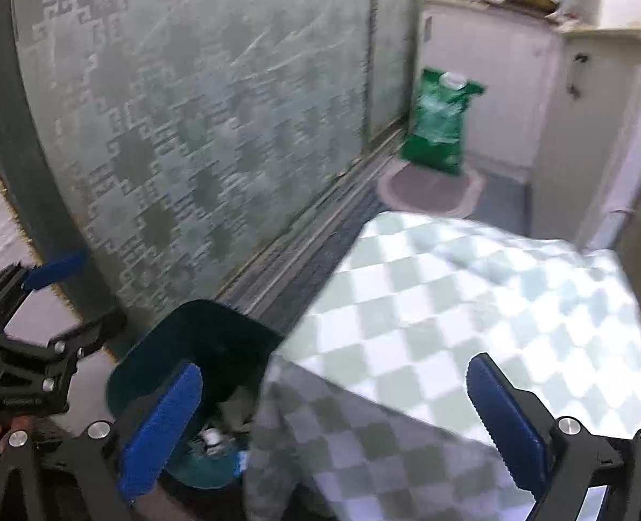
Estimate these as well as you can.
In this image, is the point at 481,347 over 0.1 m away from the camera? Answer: yep
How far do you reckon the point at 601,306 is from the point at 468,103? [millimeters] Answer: about 1201 mm
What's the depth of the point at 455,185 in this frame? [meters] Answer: about 1.201 m
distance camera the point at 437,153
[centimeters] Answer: about 124.2 cm
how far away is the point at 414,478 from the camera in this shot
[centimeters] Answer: about 17.4 cm
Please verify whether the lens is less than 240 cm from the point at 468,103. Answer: yep
